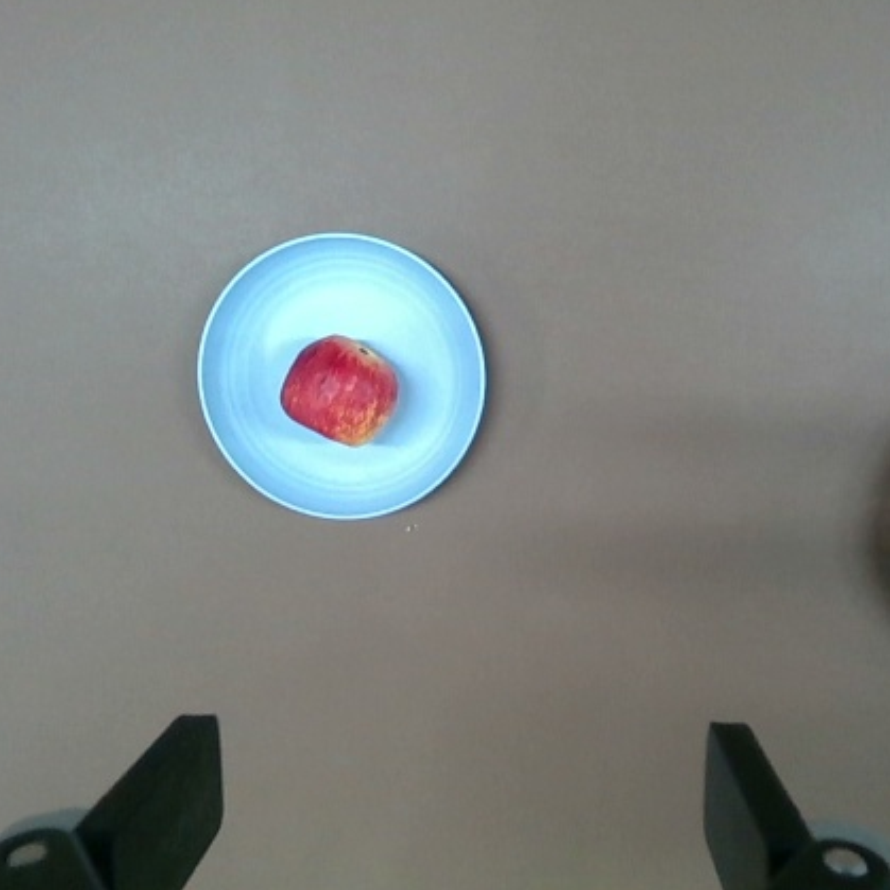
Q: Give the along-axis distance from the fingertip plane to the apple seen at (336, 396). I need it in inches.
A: 14.4 inches
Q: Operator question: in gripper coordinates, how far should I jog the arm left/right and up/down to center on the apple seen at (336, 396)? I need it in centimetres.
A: left: 10.4 centimetres, up: 7.1 centimetres
